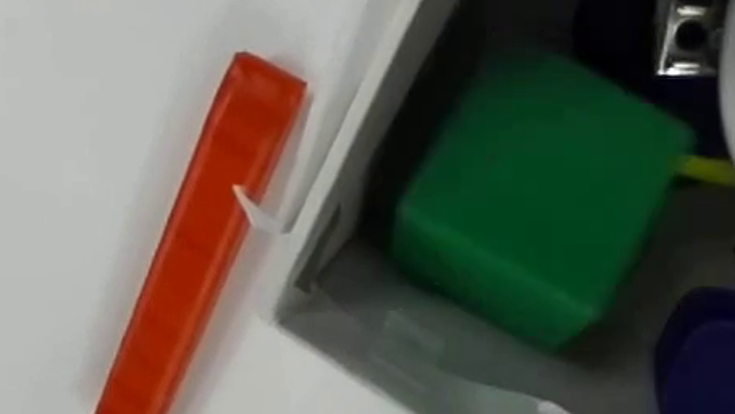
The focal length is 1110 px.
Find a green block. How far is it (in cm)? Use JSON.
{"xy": [529, 209], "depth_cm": 25.3}
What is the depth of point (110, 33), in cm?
31.4
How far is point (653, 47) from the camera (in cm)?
27.6
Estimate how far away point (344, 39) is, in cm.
30.0
